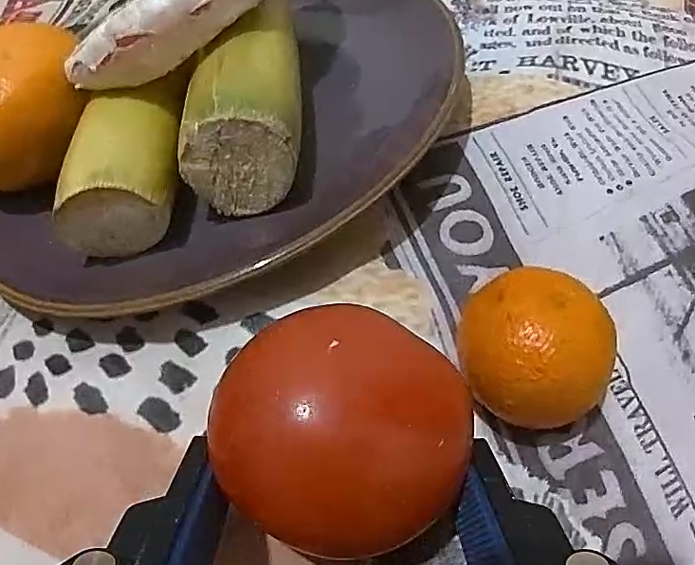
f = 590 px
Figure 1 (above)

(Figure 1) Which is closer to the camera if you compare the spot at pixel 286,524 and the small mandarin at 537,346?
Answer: The spot at pixel 286,524
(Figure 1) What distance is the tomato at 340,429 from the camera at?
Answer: About 3.6 inches
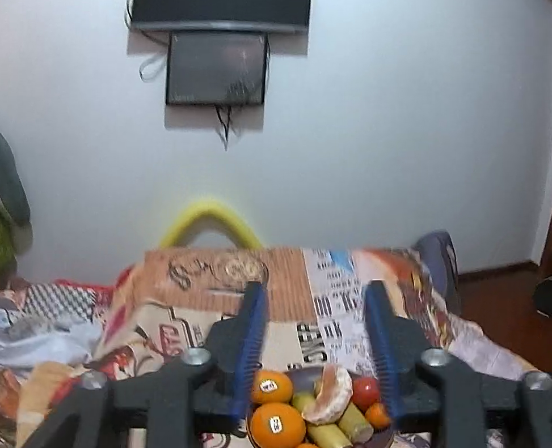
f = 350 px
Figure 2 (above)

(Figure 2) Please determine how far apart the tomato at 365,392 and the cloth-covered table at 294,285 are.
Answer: About 14.2 inches
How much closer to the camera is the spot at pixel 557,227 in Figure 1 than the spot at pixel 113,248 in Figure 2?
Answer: 51.2 inches
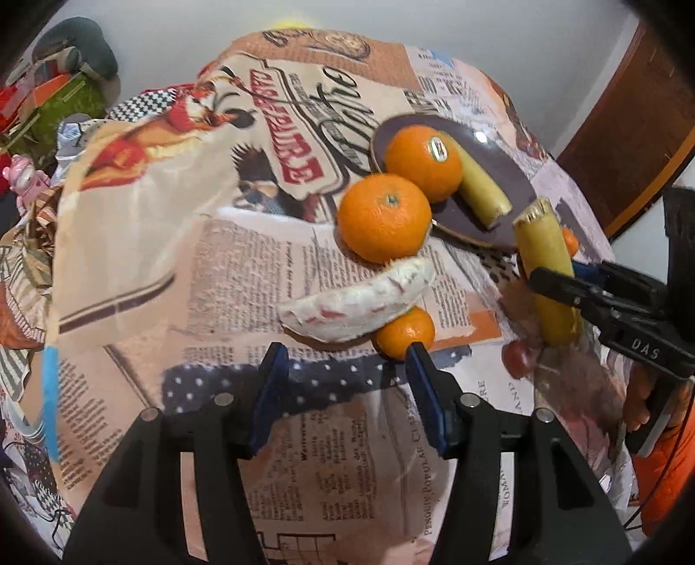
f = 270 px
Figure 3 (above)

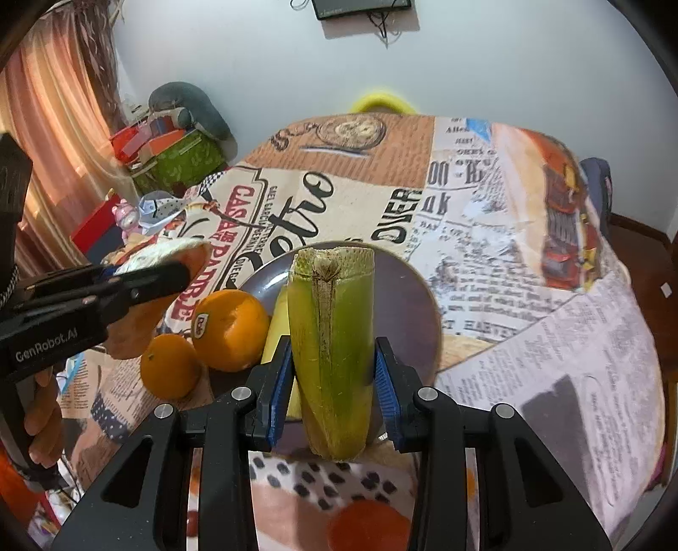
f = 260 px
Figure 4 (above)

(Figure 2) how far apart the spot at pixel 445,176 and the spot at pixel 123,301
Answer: About 61.7 inches
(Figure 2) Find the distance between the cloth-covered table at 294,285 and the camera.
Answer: About 29.5 inches
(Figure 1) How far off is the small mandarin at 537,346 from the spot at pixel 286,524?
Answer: About 2.4 inches
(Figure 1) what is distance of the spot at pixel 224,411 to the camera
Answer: About 4.0 inches
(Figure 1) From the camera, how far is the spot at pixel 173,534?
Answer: About 3.2 inches
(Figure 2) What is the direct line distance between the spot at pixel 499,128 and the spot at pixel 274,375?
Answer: About 72.8 inches
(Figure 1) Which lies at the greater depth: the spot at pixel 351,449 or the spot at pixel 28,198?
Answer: The spot at pixel 28,198
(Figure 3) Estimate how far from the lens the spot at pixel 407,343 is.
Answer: About 5.4 inches
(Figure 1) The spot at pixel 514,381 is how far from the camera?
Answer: About 4.7 inches
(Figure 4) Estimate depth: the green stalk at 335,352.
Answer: About 3.6 inches
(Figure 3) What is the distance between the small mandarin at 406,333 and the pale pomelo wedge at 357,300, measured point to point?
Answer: About 1.4 inches
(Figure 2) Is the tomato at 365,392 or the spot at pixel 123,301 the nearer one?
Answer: The tomato at 365,392
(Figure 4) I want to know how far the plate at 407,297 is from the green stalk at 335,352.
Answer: About 4.9 inches
